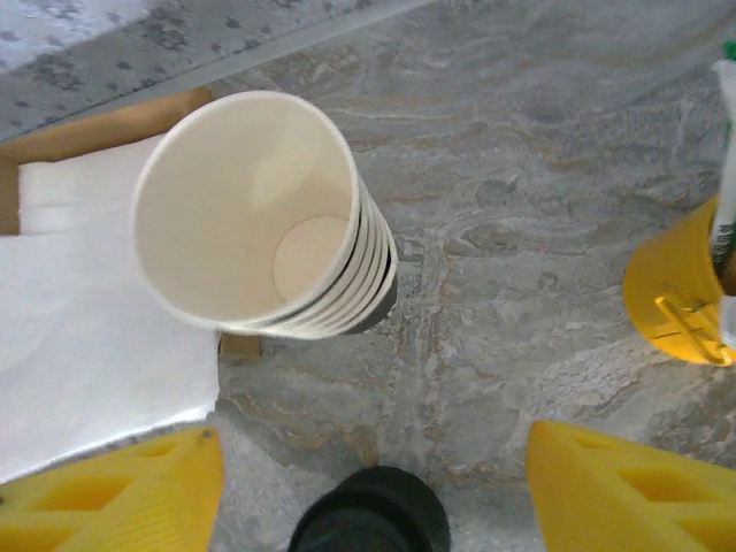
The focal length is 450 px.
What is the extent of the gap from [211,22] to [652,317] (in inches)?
17.05

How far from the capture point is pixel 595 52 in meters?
0.35

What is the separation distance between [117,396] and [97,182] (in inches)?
8.11

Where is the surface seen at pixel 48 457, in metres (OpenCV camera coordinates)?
(-0.203, 0.114, 0.281)

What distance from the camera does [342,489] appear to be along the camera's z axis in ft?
0.89

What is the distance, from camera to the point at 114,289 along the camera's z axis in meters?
0.36

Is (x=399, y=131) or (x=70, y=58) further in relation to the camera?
(x=70, y=58)

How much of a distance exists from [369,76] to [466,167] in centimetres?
12.2

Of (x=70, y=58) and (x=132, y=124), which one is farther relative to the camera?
(x=70, y=58)

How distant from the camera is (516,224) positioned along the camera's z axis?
1.103 ft

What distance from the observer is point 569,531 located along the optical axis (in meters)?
0.08

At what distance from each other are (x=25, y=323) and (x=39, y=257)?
0.191 feet

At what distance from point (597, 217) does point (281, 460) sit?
0.29 m

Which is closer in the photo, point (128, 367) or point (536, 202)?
point (128, 367)

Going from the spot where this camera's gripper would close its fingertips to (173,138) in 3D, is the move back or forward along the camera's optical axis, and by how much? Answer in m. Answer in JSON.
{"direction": "forward", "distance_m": 0.076}

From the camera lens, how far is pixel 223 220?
0.647 feet

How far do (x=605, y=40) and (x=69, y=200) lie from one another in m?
0.47

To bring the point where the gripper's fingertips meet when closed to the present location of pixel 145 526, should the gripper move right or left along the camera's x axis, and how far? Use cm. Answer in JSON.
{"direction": "left", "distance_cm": 3.4}

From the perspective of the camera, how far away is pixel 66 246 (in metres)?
0.38

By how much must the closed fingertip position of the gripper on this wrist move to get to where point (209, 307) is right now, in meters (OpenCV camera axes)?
(-0.061, -0.024, 0.076)

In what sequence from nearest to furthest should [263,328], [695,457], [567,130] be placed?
[263,328] < [695,457] < [567,130]

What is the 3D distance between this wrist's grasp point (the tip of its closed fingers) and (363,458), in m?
0.25

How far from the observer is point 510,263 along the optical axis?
1.086ft

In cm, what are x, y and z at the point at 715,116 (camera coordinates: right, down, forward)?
(25.2, -11.6, 32.4)

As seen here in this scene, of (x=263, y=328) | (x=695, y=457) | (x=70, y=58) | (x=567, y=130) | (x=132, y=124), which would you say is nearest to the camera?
(x=263, y=328)

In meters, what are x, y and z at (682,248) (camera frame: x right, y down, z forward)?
(0.160, -0.014, 0.228)

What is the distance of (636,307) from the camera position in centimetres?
29.2
